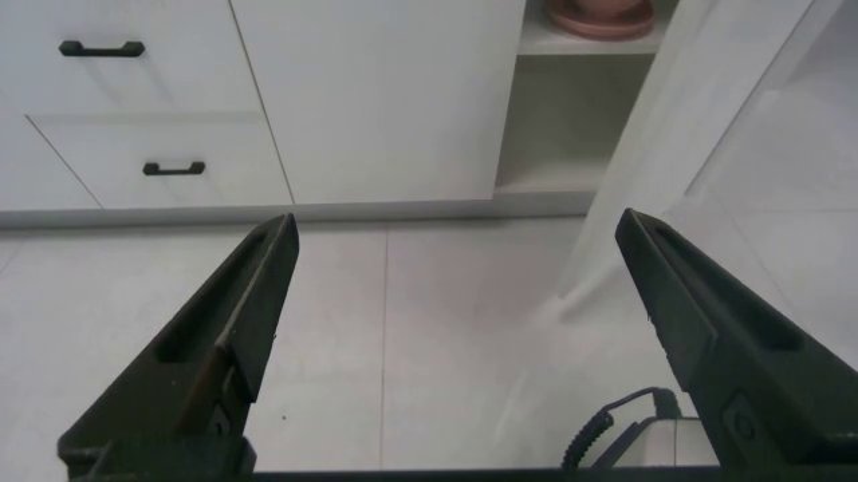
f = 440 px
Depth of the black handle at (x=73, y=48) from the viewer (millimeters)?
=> About 583 millimeters.
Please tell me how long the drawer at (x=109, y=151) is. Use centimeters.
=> About 36.1 centimeters.
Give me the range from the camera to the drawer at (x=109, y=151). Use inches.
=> About 28.9 inches.
